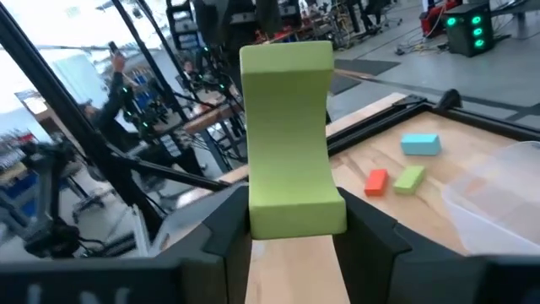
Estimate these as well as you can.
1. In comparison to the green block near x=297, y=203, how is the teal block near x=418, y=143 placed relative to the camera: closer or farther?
farther
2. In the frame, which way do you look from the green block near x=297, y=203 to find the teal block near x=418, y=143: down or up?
up
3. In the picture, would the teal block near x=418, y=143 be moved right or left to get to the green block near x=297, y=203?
left
